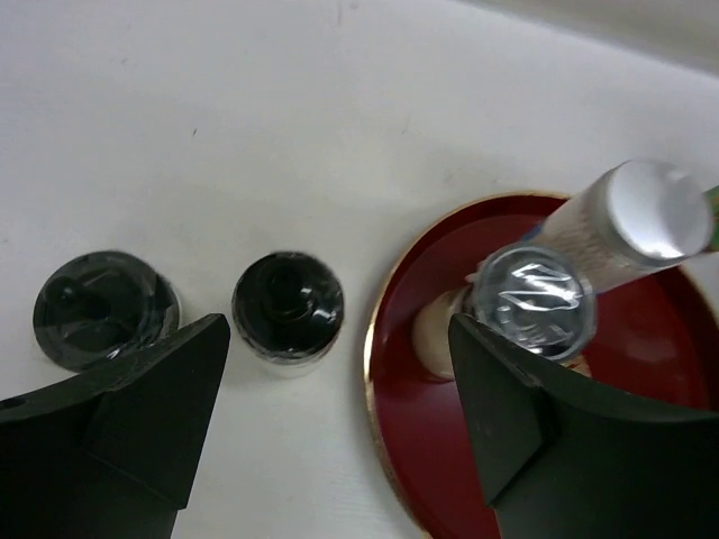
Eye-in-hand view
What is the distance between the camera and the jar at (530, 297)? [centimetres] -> 21.4cm
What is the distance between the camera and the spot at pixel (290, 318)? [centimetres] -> 21.8cm
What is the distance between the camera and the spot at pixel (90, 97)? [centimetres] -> 36.1cm
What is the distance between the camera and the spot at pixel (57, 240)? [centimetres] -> 32.4cm
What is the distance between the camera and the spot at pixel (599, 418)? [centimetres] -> 6.0cm
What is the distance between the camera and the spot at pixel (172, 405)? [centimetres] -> 10.7cm
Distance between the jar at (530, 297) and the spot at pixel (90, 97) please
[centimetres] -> 37.5cm
